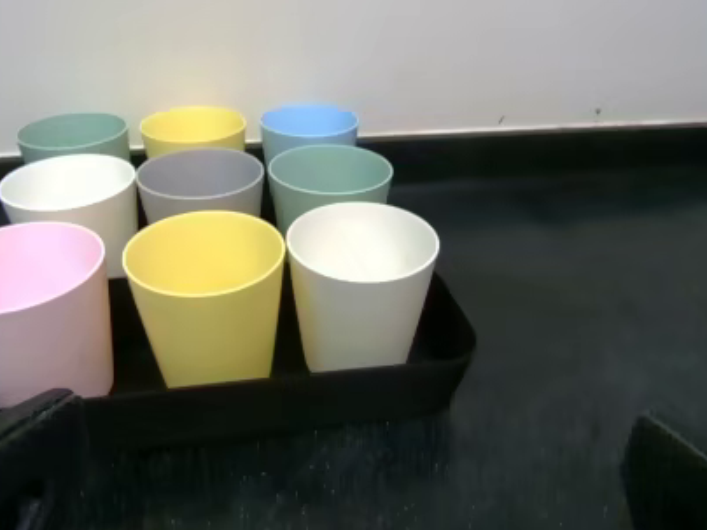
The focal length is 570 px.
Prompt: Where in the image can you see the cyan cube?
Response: This photo doesn't show any cyan cube.

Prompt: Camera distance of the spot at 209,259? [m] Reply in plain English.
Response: Along the camera's viewing axis, the spot at 209,259 is 0.287 m out.

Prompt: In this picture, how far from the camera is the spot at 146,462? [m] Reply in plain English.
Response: The scene depth at the spot at 146,462 is 0.266 m.

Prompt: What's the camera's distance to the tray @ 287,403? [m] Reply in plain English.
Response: The camera sees the tray @ 287,403 at a depth of 0.271 m.

